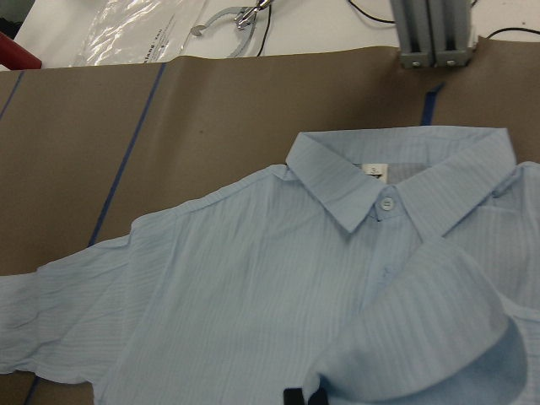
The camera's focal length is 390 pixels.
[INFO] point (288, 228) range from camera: 41cm
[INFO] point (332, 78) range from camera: 46cm
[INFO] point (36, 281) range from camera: 54cm
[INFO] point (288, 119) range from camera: 46cm
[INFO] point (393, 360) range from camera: 19cm
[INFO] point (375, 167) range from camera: 39cm
